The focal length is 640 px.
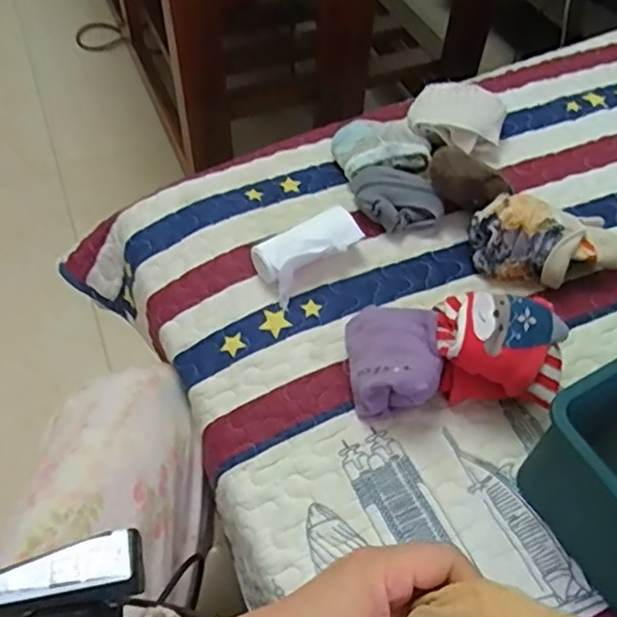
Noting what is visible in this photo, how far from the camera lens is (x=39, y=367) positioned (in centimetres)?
100.2

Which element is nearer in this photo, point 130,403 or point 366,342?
point 366,342

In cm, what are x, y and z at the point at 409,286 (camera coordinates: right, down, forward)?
(8.7, -1.9, 54.5)

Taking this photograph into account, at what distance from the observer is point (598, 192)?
2.005 feet

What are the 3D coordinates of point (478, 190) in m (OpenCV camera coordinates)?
(0.148, -0.102, 0.551)

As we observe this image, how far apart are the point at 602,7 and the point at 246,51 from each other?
0.67 m

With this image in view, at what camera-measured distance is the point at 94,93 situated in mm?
1359

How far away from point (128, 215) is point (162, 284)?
9.8cm

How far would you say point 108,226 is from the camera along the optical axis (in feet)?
2.10

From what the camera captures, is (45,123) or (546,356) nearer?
(546,356)

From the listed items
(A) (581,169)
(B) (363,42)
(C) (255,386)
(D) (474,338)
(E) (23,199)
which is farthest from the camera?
(E) (23,199)

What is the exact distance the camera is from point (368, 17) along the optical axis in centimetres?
101.0

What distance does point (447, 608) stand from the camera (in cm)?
27.5

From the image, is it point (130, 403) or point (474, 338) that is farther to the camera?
point (130, 403)

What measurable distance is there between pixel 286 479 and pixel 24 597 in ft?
0.72

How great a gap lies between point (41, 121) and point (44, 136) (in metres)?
0.05

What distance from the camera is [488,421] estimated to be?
47.0cm

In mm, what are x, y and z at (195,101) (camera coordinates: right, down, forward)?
(-183, -334, 1026)

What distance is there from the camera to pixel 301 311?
531 mm

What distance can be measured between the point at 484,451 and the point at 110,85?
4.013 ft

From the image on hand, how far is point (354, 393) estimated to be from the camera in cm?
46.7

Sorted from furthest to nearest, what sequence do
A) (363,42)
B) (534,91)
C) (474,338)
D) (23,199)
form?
(23,199)
(363,42)
(534,91)
(474,338)

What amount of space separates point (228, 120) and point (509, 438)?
0.78 m
